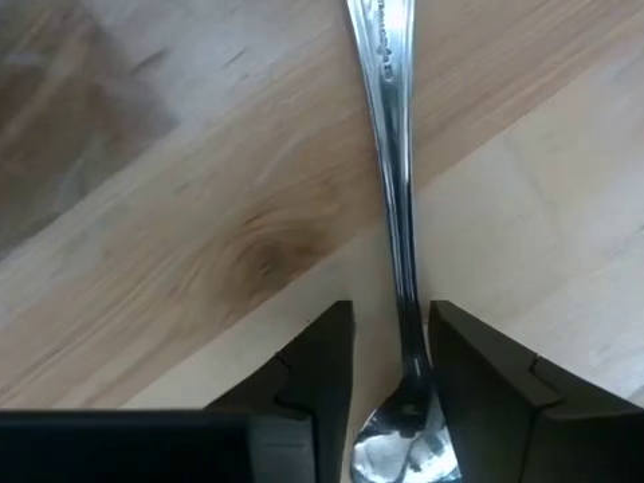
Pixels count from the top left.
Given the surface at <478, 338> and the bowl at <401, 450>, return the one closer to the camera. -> The surface at <478, 338>, it seems.
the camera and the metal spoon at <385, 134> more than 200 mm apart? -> no
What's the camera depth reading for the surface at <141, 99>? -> About 96 mm from the camera.
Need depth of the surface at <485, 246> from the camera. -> I'd say 106 mm.
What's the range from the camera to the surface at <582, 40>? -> The depth is 95 mm.
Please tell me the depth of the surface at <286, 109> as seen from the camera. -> About 97 mm from the camera.
